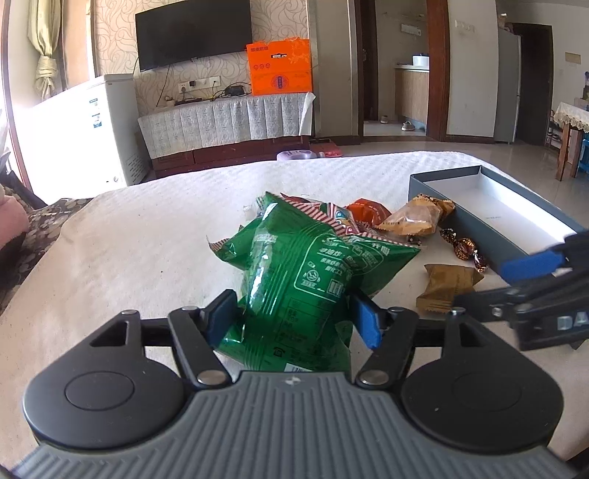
depth reading for the olive-brown packet at (449, 283): 20.4cm
distance the dark foil candy at (464, 246) to the white-covered counter at (146, 235): 39.9cm
the green snack bag at (305, 280) camera distance: 13.5cm
depth at the grey box at (475, 220): 25.1cm
camera-to-dark foil candy at (464, 246) distance: 25.8cm
the olive-brown packet at (449, 283) ↔ the point at (362, 175) distance: 30.0cm
less depth (the point at (489, 286) vs the white-covered counter at (146, 235)): the point at (489, 286)
